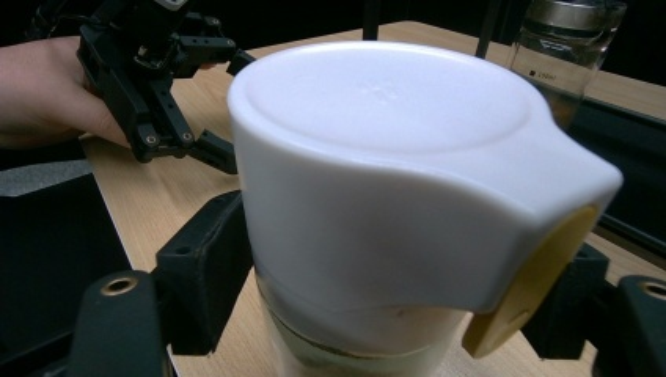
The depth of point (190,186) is 27 cm.
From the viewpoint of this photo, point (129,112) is 22 cm away.
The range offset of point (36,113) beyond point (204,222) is 16 cm.
